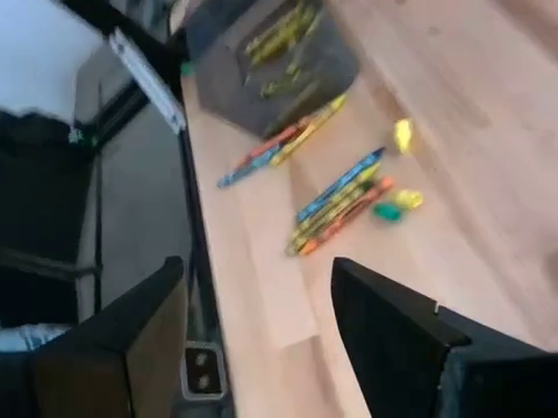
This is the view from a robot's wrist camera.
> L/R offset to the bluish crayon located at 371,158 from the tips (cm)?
right 10.5 cm
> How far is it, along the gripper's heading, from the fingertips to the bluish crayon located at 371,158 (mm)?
207 mm
